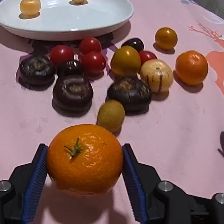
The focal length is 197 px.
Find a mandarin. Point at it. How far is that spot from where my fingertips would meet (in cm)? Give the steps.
Where the fingertips would meet: at (83, 152), depth ≈ 13.1 cm
Mandarin: at (85, 160), depth ≈ 9.6 cm
Forward = object depth - fingertip depth = 9.6 - 13.1 = -3.5 cm
Right of the fingertips ≈ 0.1 cm
Down from the fingertips ≈ -0.5 cm
Total distance = sqrt(forward^2 + right^2 + down^2) = sqrt((-3.5)^2 + 0.1^2 + (-0.5)^2) = 3.5 cm
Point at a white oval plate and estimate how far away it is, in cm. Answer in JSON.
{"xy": [103, 18], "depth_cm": 34.5}
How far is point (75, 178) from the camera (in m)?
0.093
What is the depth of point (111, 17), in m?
0.346
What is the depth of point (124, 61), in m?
0.221
